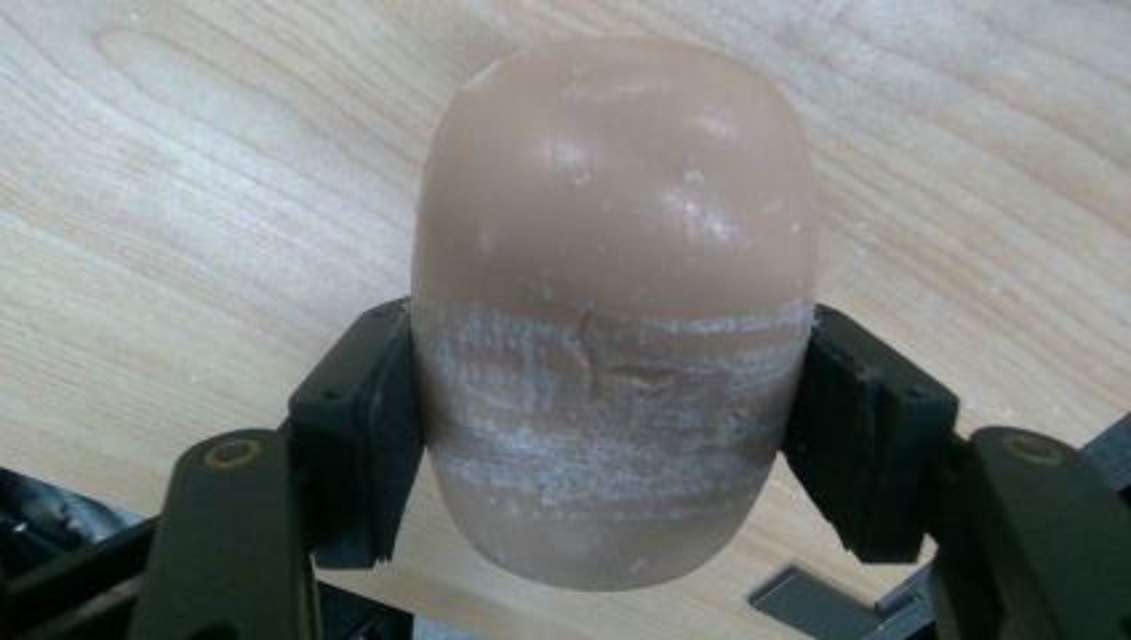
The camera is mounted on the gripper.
need width of the soap bar -> 5.5cm
